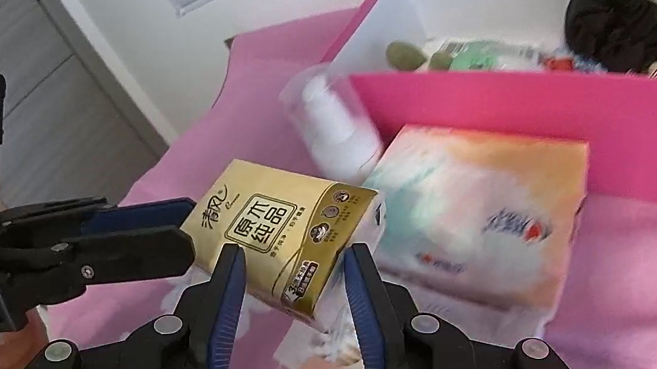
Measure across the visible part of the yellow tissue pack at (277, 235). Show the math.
Real span ≈ 4.9 cm
Opposite edges: (248, 290), (309, 175)
Span in the image = √((309 - 248)² + (290 - 175)²) = 130 px
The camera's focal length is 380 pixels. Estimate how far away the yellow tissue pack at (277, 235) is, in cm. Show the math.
Distance from the camera = focal length × real span / span in the image = 380 × 4.9 / 130 = 14.3 cm
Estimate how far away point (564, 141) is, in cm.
16.4
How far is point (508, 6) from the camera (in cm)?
28.6
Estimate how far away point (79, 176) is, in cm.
129.1
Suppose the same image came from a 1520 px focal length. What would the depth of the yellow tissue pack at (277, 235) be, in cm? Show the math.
Distance from the camera = focal length × real span / span in the image = 1520 × 4.9 / 130 = 57.3 cm
